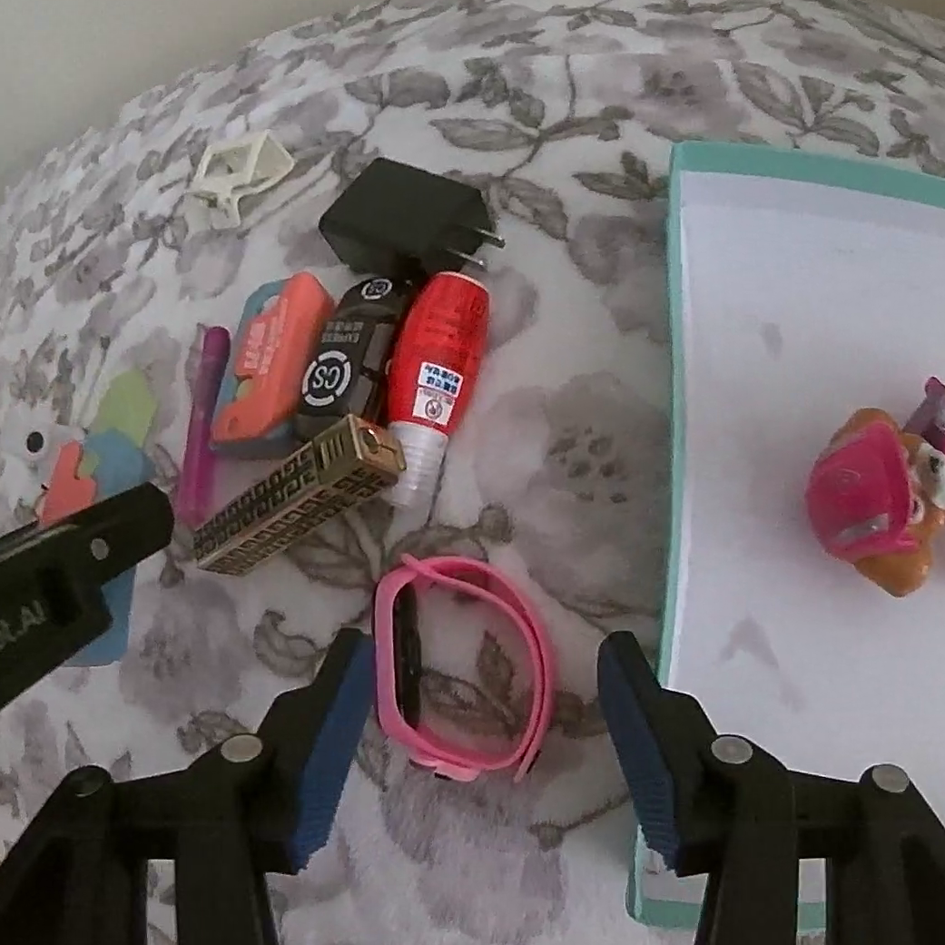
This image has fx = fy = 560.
[request] From this photo, how wide is the red tube at pixel (447, 324) in millimetres? No need to be exact.
[reply] 26
[request] Give me the depth of the pink watch. Use millimetres. No need to be exact.
[reply] 158
